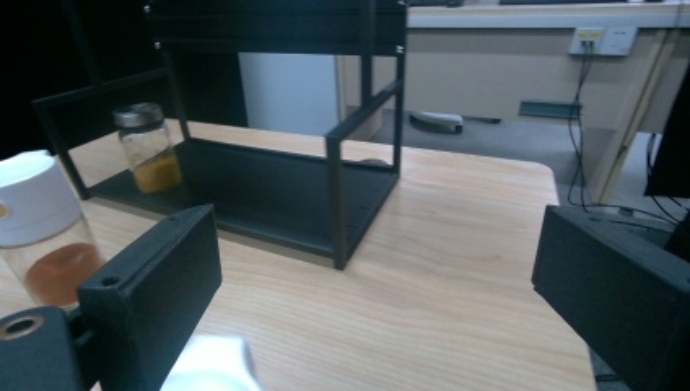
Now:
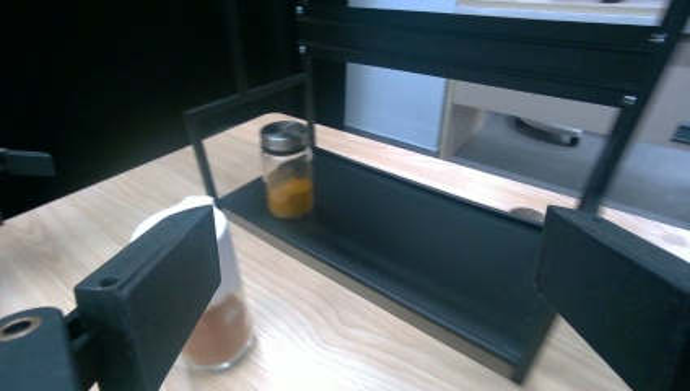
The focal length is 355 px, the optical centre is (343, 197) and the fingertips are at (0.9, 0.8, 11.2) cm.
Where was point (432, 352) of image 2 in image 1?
[274, 264]
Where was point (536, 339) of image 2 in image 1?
[355, 238]
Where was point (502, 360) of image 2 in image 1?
[327, 257]
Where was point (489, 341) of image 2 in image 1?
[321, 244]
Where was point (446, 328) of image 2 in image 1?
[285, 244]
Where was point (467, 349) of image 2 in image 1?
[303, 255]
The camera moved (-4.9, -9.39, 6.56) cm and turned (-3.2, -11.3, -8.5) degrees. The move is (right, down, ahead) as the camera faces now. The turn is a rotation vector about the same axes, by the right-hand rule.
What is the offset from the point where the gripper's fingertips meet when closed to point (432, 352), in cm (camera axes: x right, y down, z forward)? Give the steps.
Match in image 1: (274, 264)
Lens distortion: small
With the camera's turn undone = (274, 264) rotated by (3.2, 11.3, 8.5) degrees = (338, 237)
Parallax in y = 237 - 352 = -115 px
Pixels from centre = 237 - 197 = 40 px
Depth = (focal length · move down - pixels from centre · move ahead) / parallax = (355 · (-9.39) - 40 · 6.56) / (-115) = (-3333.45 - 262.4) / (-115) = -3595.85 / (-115) = 31.3 cm
Right of the camera = (x - centre x) · depth / focal length = (432 - 343) · 31.3 / 355 = 7.8 cm
Down from the camera = (y - centre y) · depth / focal length = (352 - 197) · 31.3 / 355 = 13.7 cm
Offset = (right, down, depth) - fingertips = (7.8, 13.7, 31.3) - (0.9, 0.8, 11.2) = (6.9, 12.9, 20.1) cm
Is that point where the fingertips would close? no
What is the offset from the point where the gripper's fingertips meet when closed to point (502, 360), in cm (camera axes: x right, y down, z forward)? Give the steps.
Match in image 1: (327, 257)
Lens distortion: small
With the camera's turn undone = (327, 257) rotated by (3.2, 11.3, 8.5) degrees = (390, 239)
Parallax in y = 239 - 360 = -121 px
Pixels from centre = 239 - 197 = 42 px
Depth = (focal length · move down - pixels from centre · move ahead) / parallax = (355 · (-9.39) - 42 · 6.56) / (-121) = (-3333.45 - 275.52) / (-121) = -3608.97 / (-121) = 29.8 cm
Right of the camera ≈ 13.4 cm
Down from the camera ≈ 13.9 cm
Offset = (right, down, depth) - fingertips = (13.4, 13.9, 29.8) - (0.9, 0.8, 11.2) = (12.5, 13.1, 18.6) cm
Is that point where the fingertips would close? no
